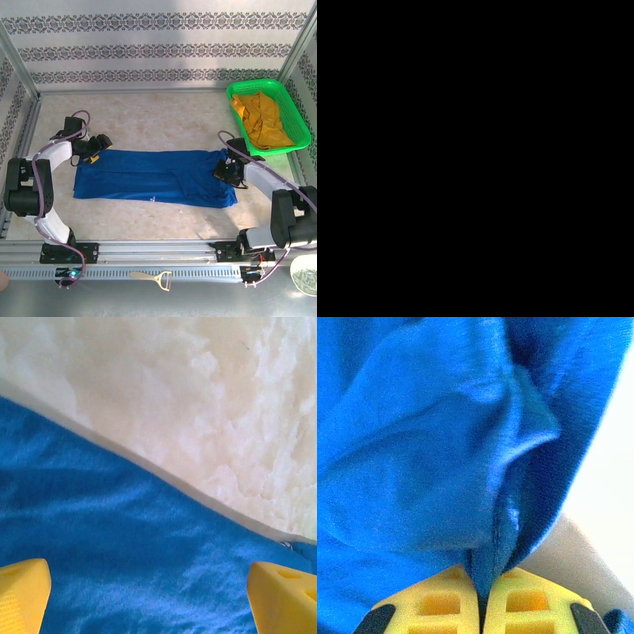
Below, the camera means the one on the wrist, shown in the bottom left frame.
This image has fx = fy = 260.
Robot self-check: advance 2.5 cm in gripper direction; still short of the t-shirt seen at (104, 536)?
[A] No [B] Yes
[B] Yes
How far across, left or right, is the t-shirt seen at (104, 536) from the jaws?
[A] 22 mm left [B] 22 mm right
[A] 22 mm left
